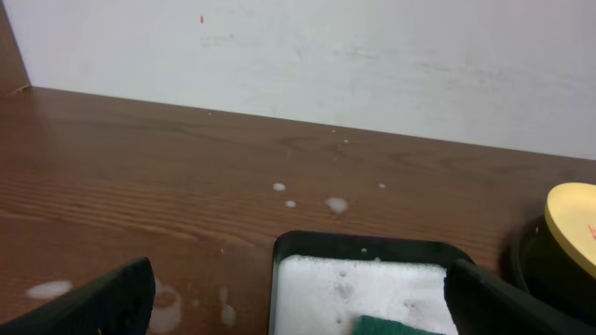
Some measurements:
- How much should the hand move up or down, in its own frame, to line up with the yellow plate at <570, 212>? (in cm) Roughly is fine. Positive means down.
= 15
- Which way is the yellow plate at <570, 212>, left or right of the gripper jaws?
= right
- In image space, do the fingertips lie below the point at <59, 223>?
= yes
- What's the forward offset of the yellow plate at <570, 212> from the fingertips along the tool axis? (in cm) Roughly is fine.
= 25
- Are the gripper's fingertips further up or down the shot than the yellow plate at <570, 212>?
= down
